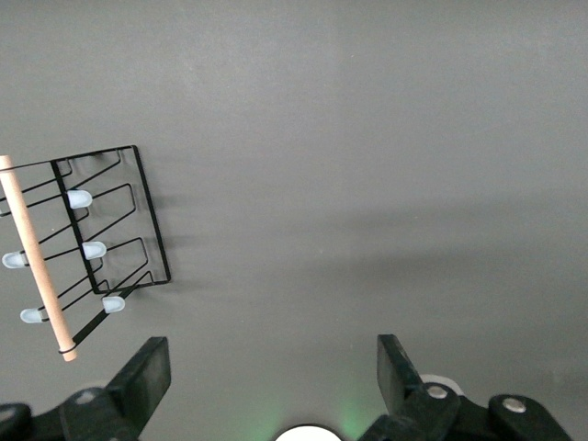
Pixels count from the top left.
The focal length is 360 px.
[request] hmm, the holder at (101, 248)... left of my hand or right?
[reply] Left, no doubt.
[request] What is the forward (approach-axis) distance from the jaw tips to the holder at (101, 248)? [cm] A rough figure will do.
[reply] That'd be 33 centimeters.
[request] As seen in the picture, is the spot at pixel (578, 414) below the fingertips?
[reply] Yes.
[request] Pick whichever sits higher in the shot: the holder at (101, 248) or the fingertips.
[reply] In the shot, the holder at (101, 248) appears higher than the fingertips.
